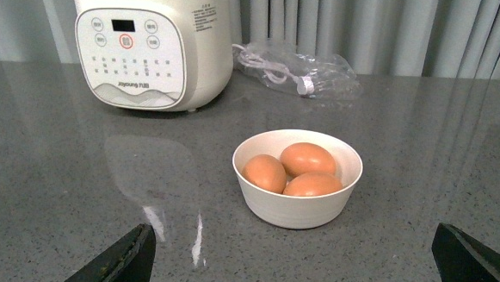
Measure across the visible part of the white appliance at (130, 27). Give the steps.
Actual span ~ 20.9 cm
Edge pixels: (75, 30), (229, 24)
Span in the image = sqrt((229 - 75)**2 + (30 - 24)**2) = 154 px
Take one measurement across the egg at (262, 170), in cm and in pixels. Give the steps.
Actual span ~ 4.0 cm
Edge pixels: (246, 164), (285, 179)
Span in the image = sqrt((285 - 246)**2 + (179 - 164)**2) = 42 px
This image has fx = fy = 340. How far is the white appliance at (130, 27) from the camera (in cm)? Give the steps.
Distance from the camera = focal length * actual span / span in the image = 340 * 20.9 / 154 = 46.1 cm
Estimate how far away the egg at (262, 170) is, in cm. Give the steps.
Distance from the camera = focal length * actual span / span in the image = 340 * 4.0 / 42 = 32.4 cm
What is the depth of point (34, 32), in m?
0.77
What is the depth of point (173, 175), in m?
0.38
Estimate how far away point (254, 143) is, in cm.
34.7
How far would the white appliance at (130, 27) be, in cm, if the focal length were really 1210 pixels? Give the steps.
Distance from the camera = focal length * actual span / span in the image = 1210 * 20.9 / 154 = 164.2 cm
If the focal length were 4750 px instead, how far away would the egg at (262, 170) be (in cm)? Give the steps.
Distance from the camera = focal length * actual span / span in the image = 4750 * 4.0 / 42 = 452.4 cm
